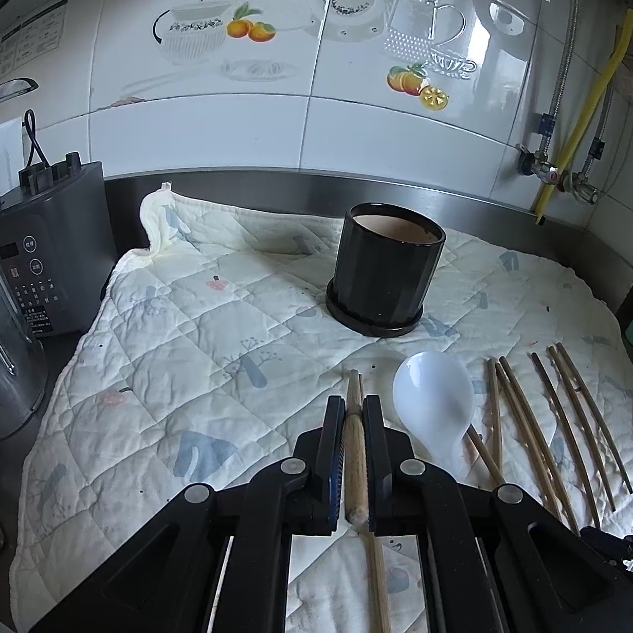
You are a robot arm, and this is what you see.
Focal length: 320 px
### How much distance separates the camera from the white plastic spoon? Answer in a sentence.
The z-distance from the camera to the white plastic spoon is 269 millimetres.

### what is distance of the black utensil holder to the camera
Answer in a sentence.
From where the picture was taken, the black utensil holder is about 294 millimetres away.

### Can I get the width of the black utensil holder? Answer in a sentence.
The black utensil holder measures 99 millimetres across.

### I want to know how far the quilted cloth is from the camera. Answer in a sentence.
The quilted cloth lies at roughly 253 millimetres from the camera.

